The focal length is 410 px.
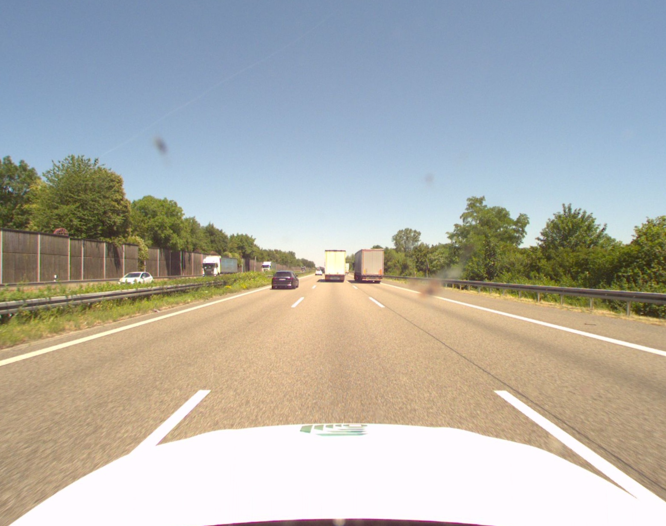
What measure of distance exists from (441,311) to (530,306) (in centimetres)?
488

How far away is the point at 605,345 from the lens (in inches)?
322

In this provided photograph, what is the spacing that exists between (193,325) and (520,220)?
4196cm

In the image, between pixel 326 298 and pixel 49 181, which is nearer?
pixel 326 298

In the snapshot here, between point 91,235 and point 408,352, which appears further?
point 91,235

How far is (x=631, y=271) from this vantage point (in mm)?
18640

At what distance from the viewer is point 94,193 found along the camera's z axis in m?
50.0

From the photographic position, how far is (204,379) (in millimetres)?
5824

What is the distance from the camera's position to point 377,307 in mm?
16914

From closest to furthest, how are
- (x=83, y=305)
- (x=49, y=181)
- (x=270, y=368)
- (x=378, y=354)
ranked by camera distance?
1. (x=270, y=368)
2. (x=378, y=354)
3. (x=83, y=305)
4. (x=49, y=181)

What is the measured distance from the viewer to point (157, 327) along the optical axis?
11.2 metres

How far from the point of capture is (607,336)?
30.4ft

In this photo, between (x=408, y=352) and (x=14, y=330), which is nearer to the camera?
(x=408, y=352)

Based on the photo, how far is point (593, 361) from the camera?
6.74m

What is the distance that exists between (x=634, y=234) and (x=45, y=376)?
79.2 ft

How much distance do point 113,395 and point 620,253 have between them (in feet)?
72.3

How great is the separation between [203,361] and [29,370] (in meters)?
2.67

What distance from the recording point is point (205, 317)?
1377cm

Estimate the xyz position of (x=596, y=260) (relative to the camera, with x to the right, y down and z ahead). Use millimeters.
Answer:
(12694, -92, 20105)

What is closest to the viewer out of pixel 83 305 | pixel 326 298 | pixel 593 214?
pixel 83 305

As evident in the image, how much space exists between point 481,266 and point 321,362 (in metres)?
30.0

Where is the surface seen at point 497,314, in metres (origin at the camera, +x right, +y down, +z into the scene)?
(5.51, 1.72, 13.95)

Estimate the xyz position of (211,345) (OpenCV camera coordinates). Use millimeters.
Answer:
(-2502, 1675, 8506)
